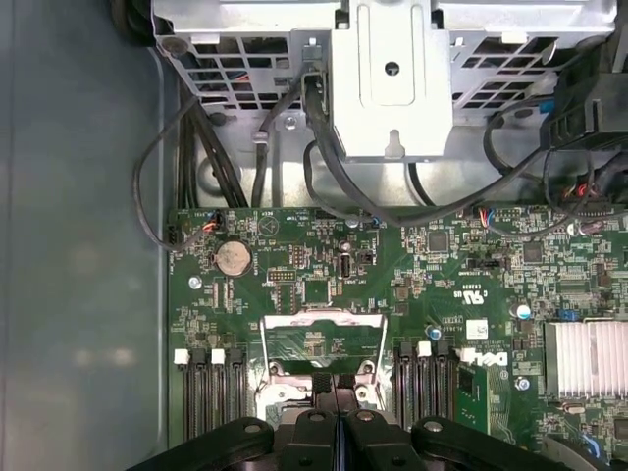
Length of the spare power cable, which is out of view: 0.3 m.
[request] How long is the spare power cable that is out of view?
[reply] The spare power cable is 0.3 m long.
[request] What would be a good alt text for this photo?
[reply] A black robotic gripper reaches over a green circuit board inside an open metal computer chassis.
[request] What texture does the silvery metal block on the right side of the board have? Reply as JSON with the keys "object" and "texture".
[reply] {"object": "silvery metal block", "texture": "ridged with parallel fins"}
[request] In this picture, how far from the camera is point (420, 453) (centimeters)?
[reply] 10.6 centimeters
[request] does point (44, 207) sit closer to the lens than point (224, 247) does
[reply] yes
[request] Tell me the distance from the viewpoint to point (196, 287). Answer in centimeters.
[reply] 23.1 centimeters
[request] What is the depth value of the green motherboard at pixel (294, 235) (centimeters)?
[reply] 23.4 centimeters
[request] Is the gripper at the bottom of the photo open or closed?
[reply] The gripper appears closed, with its black fingertips close together.
